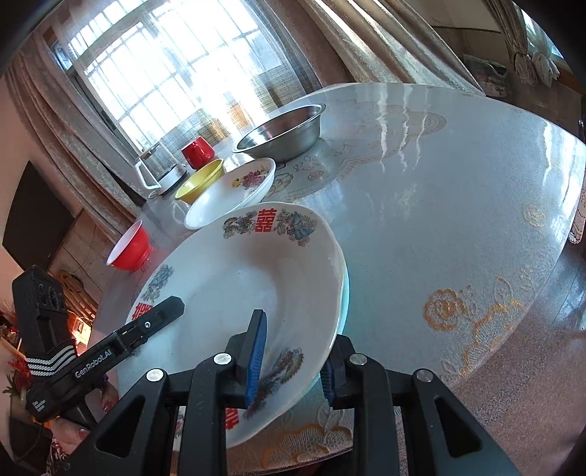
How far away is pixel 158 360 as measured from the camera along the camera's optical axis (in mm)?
142

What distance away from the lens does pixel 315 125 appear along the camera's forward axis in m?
0.299

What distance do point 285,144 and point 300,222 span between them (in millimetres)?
205

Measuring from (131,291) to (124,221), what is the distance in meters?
1.056

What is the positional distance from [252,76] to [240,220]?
44.43 inches

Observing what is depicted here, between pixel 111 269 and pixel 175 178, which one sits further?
pixel 111 269

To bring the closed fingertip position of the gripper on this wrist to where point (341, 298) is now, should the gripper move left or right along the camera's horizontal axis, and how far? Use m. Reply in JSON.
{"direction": "right", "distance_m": 0.022}

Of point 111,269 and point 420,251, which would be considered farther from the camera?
point 111,269

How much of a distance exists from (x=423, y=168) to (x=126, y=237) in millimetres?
536

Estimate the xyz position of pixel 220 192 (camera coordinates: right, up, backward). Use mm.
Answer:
(-112, 103, -350)

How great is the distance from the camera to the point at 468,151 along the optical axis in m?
0.171

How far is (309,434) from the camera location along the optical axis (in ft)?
0.316

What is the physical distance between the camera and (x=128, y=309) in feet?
0.952

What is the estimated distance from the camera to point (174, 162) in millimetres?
659

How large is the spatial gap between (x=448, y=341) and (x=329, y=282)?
0.079 metres

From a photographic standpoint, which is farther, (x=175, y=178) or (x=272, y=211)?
(x=175, y=178)

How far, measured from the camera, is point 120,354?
0.101m

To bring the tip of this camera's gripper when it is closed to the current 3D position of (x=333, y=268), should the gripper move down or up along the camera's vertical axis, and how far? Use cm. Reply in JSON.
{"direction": "up", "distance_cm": 3.0}

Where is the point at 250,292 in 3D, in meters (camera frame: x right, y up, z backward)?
(-0.027, -0.027, -0.159)

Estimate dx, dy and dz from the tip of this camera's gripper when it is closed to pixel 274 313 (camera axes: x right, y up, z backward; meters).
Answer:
(-0.010, -0.001, -0.010)

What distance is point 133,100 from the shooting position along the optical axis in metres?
0.924

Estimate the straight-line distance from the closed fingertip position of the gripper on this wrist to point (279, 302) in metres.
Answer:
0.014

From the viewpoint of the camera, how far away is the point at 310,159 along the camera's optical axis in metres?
0.306

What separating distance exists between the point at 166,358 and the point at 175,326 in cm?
3.0

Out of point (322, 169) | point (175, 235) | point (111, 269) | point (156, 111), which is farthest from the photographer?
point (111, 269)

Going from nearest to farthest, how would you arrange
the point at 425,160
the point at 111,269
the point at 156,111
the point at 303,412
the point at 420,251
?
the point at 303,412
the point at 420,251
the point at 425,160
the point at 156,111
the point at 111,269

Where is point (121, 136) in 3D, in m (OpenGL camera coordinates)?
(-0.905, 0.645, -0.838)
